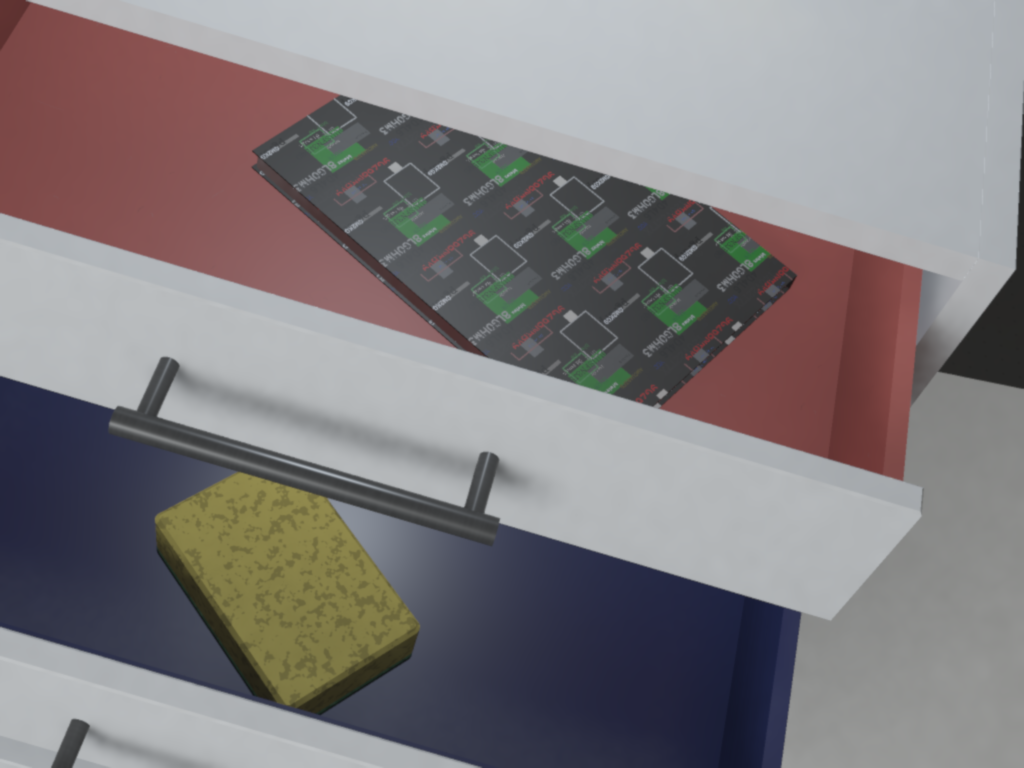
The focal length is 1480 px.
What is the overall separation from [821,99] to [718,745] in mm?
295

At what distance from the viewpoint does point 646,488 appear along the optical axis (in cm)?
55.4

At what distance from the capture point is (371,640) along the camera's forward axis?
645 millimetres

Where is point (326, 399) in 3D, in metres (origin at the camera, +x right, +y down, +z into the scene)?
(-0.069, 0.006, 0.555)

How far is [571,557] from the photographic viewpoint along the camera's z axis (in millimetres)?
723

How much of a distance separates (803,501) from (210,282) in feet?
0.744

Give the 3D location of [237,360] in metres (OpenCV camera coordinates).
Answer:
(-0.101, -0.009, 0.547)

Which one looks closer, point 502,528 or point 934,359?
point 934,359

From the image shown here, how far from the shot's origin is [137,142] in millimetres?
671

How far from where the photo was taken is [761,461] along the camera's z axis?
526 millimetres

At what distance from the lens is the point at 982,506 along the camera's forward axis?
3.989 ft

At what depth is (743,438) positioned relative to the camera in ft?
1.739

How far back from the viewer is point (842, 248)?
2.337 ft

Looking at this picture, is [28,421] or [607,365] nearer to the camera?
[607,365]

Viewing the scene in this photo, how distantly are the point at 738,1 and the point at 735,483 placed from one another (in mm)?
220

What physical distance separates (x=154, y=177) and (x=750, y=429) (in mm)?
287

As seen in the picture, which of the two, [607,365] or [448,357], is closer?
[448,357]
